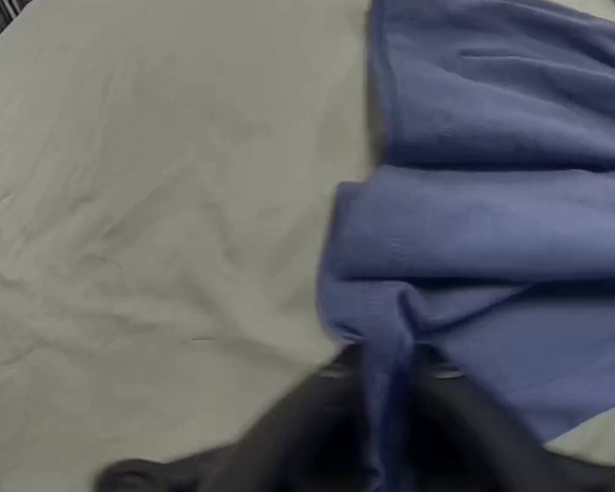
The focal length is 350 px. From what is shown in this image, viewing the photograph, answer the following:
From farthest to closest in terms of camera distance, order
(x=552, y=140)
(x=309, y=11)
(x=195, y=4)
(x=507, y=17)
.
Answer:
(x=195, y=4) → (x=309, y=11) → (x=507, y=17) → (x=552, y=140)

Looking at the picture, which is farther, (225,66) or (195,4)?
(195,4)

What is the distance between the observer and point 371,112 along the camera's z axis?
5.94 inches

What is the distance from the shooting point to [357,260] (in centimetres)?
13.6

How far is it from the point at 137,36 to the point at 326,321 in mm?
276

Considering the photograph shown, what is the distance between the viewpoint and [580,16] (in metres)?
0.151

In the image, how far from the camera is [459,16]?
0.545 feet

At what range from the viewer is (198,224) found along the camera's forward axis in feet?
0.492

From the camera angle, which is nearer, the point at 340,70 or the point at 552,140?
the point at 552,140

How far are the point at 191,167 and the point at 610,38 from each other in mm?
276

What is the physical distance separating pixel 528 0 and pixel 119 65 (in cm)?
30.8

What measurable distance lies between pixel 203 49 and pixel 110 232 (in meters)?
0.133

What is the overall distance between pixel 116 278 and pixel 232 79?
4.80 inches

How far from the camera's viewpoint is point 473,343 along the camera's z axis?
0.129 metres

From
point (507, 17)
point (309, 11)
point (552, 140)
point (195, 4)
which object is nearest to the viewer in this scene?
point (552, 140)

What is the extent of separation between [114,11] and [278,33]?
0.253m

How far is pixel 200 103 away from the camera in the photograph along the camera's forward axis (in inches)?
6.99

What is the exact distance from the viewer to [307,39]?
0.603ft

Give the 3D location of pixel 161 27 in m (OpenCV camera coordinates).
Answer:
(-0.133, -0.171, 0.236)

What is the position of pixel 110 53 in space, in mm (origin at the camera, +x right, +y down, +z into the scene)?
(-178, -150, 237)

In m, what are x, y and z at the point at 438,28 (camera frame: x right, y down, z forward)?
(0.074, -0.132, 0.169)

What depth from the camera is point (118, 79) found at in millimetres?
212
